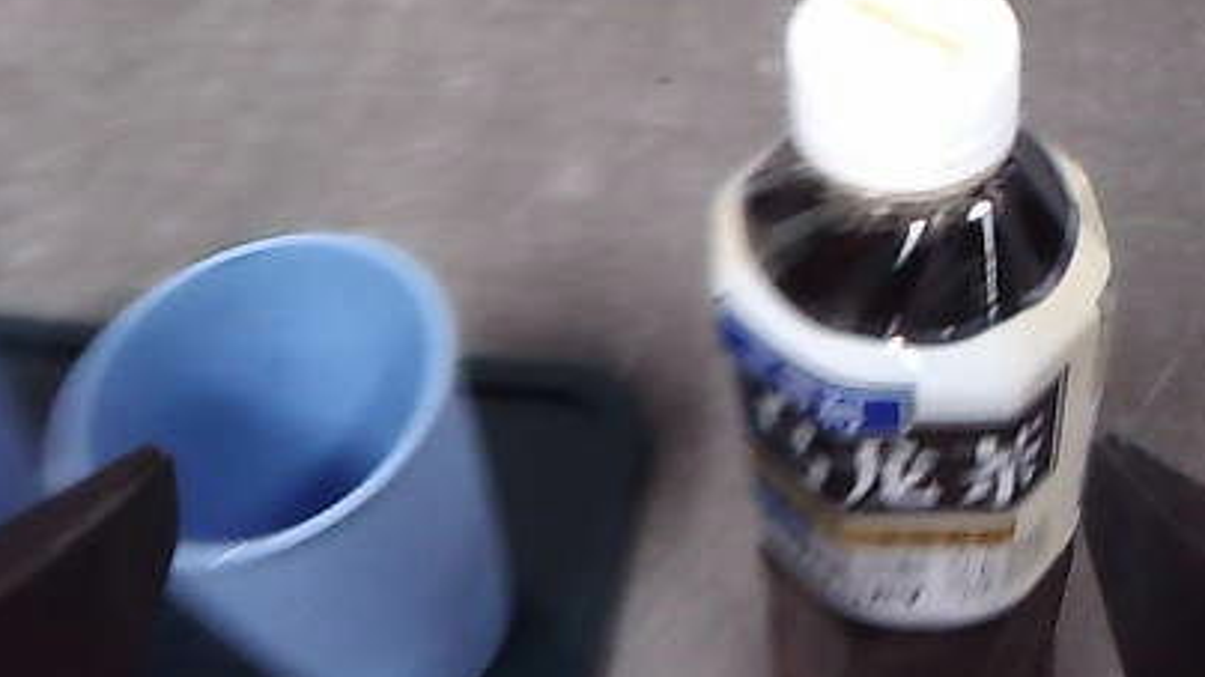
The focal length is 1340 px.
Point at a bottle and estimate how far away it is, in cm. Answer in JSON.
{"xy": [914, 249], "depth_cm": 18.1}
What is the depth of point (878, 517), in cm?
20.7
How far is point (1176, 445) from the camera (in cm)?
35.4
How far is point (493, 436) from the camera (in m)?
0.384
